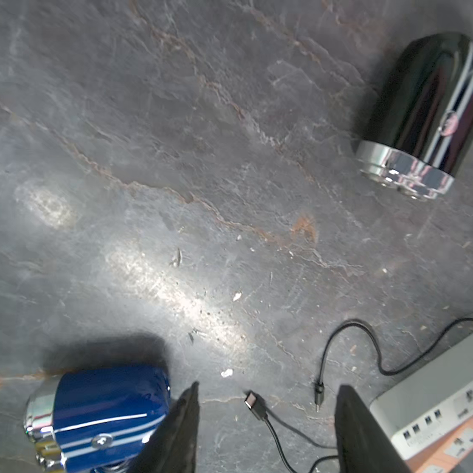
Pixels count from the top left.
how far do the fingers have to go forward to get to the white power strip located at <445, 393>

It's 9.8 cm.

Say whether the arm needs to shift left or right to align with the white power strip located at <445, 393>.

Should be right.

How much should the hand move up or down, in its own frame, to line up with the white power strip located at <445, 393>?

Go 12.2 cm down.

